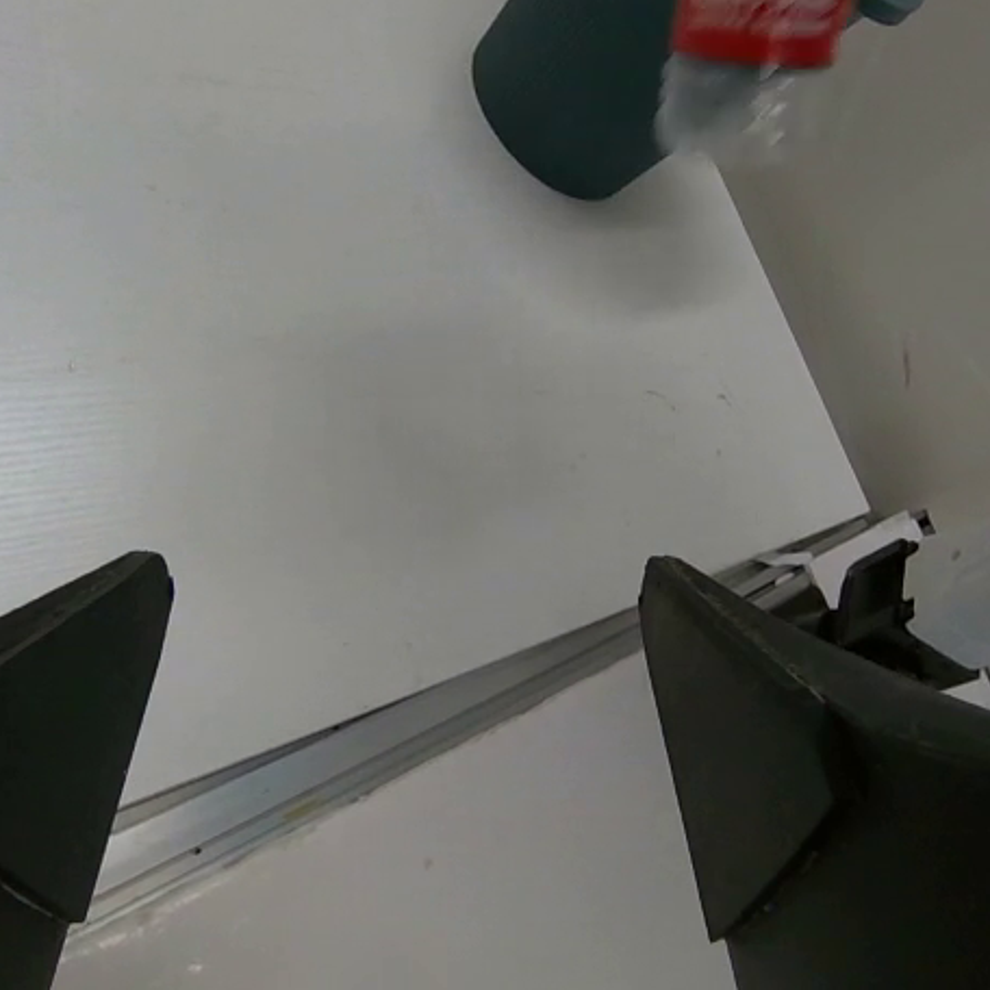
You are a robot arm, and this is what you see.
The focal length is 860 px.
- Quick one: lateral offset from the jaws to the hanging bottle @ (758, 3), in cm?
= right by 12
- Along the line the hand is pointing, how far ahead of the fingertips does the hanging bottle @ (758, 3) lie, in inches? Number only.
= 9
